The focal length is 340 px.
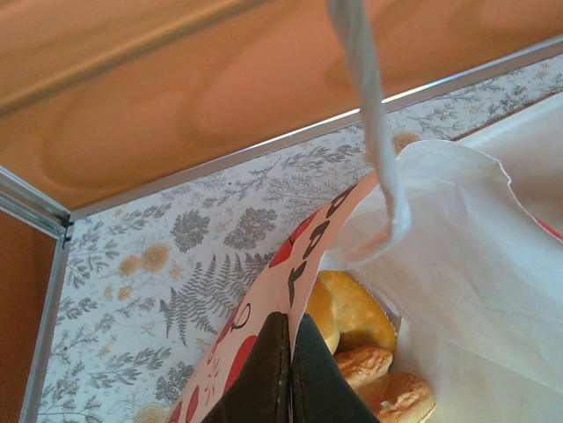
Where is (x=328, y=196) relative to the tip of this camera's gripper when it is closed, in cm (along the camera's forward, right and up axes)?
(33.0, 5.6, 5.0)

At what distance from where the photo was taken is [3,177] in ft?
1.614

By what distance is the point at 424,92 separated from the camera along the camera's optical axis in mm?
474

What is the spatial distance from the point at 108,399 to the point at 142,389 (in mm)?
42

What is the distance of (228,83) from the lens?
0.445 metres

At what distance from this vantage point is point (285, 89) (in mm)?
467

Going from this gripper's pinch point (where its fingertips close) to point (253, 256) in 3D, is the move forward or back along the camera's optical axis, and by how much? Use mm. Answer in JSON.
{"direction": "forward", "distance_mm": 321}

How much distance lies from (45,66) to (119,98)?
8.1 cm

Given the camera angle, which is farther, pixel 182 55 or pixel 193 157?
pixel 193 157

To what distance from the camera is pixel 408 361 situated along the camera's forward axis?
0.276m

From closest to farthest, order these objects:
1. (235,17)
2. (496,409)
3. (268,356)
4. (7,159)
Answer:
(268,356) → (496,409) → (235,17) → (7,159)

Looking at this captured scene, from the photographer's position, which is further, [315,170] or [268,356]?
[315,170]

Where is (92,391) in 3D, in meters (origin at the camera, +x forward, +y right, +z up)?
(0.387, -0.216, -0.206)

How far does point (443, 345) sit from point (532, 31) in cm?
44.5

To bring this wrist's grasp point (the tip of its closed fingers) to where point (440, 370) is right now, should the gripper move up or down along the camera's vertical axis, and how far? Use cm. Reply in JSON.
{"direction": "down", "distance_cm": 9.6}

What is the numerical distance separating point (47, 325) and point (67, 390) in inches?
4.26

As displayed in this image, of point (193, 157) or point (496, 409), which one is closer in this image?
point (496, 409)

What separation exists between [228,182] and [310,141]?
0.130m

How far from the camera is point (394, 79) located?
18.97 inches

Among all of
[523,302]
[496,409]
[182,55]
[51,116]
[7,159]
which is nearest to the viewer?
[523,302]

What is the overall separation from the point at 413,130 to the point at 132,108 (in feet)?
1.208

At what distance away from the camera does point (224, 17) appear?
378mm

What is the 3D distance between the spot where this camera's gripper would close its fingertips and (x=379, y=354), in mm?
179

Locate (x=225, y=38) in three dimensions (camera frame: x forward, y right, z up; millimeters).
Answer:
(397, -66, 200)

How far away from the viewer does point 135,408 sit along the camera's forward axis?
0.363m

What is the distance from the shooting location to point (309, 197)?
0.435 metres

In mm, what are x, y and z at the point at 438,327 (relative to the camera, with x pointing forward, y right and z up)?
(268, 123, -92)
